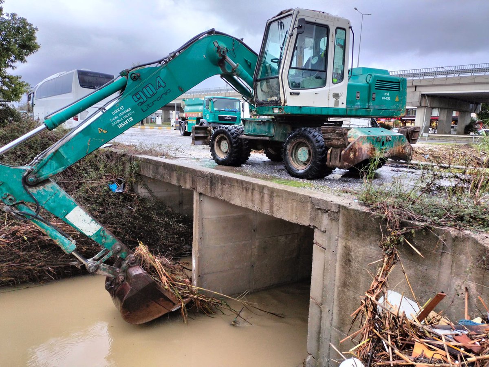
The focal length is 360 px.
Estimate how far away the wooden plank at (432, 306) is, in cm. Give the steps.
Edges: (442, 292), (417, 319)
True size: about 26.1 cm
Apparent size = sqrt((442 - 417)^2 + (319 - 292)^2) = 37 px
Depth = focal length * true size / apparent size = 360 * 26.1 / 37 = 253.9 cm
